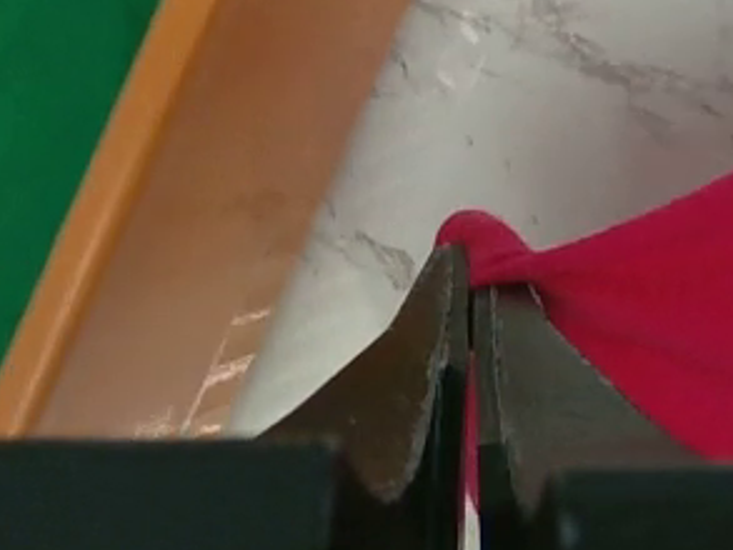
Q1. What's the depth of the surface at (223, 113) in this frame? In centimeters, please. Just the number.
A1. 20.2

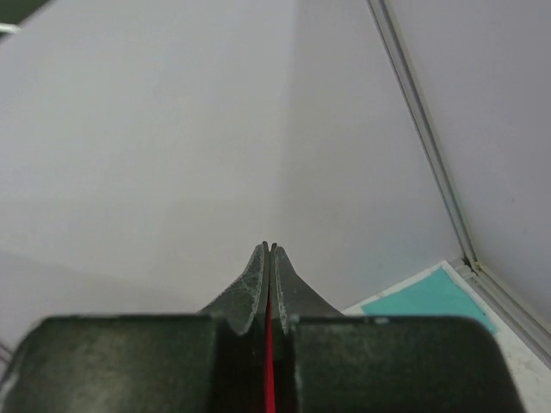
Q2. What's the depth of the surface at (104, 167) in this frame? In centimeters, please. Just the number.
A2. 72.1

